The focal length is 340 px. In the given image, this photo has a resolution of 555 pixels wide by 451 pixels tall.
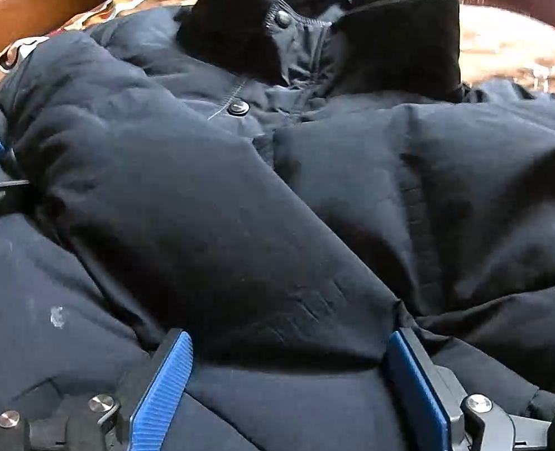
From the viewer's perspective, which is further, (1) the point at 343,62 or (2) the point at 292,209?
(1) the point at 343,62

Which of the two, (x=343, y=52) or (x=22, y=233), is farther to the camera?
(x=343, y=52)

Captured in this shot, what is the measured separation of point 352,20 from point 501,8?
2.396 feet

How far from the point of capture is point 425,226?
11.3 centimetres

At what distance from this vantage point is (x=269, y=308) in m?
0.108

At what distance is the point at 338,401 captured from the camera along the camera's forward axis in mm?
94

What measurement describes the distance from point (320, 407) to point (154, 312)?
65 mm

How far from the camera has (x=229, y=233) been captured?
10.6 cm

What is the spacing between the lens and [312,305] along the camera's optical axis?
107mm

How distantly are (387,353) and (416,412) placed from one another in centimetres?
2.7

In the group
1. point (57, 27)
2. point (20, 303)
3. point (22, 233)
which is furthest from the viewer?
point (57, 27)

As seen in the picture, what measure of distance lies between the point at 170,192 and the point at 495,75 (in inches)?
12.35

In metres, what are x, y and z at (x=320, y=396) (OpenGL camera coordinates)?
(0.013, -0.053, -0.096)

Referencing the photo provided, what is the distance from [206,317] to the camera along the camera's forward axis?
112mm

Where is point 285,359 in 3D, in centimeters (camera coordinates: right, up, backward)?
(0.2, -4.3, -10.6)

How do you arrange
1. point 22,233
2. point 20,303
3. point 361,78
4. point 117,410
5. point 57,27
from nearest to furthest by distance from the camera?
point 117,410, point 20,303, point 22,233, point 361,78, point 57,27

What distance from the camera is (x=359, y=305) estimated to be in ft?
0.348

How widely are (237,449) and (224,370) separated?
3.2cm

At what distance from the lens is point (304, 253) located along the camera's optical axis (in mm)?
108

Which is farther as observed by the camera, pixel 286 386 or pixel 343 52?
pixel 343 52

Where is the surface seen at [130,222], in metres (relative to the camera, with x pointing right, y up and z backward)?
(-0.050, 0.001, -0.109)

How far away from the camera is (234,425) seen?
0.299 feet

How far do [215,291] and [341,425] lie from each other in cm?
5.7
